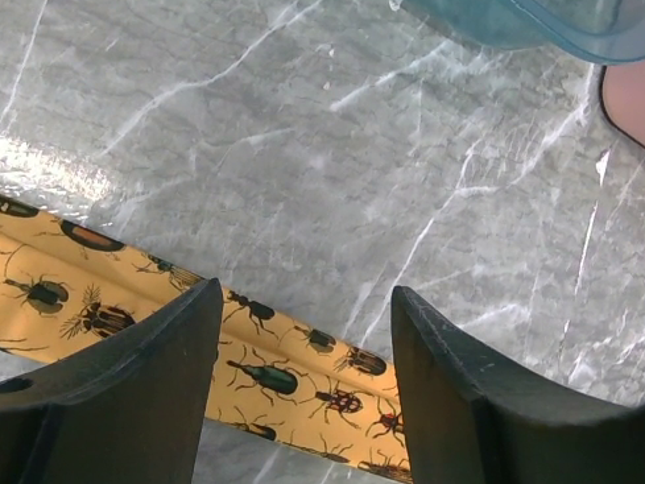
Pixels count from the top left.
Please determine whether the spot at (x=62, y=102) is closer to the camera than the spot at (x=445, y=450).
no
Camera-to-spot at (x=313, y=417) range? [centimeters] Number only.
23.2
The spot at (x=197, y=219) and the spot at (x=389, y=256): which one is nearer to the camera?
spot at (x=197, y=219)
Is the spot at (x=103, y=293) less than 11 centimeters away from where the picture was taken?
no
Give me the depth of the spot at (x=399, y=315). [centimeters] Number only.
13.7
